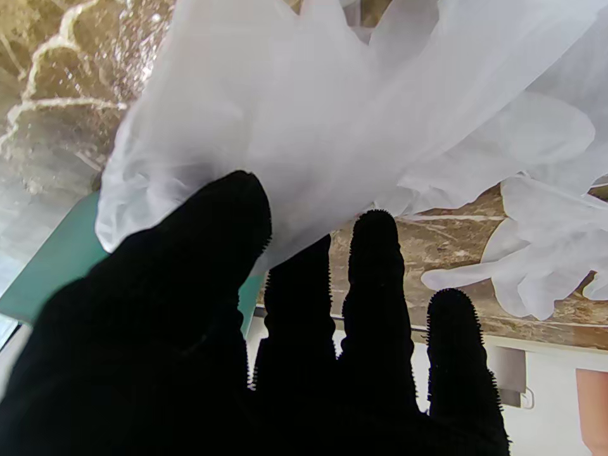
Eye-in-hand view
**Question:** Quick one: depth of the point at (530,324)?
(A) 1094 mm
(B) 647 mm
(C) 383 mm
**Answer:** (C)

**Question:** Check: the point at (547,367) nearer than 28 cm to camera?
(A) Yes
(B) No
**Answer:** (B)

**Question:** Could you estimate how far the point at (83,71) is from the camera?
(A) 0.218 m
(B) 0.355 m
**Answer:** (A)

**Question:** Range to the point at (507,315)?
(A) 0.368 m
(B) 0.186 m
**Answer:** (A)

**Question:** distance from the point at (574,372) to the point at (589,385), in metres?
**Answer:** 0.018 m.

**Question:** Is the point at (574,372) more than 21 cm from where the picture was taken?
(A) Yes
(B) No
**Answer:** (A)

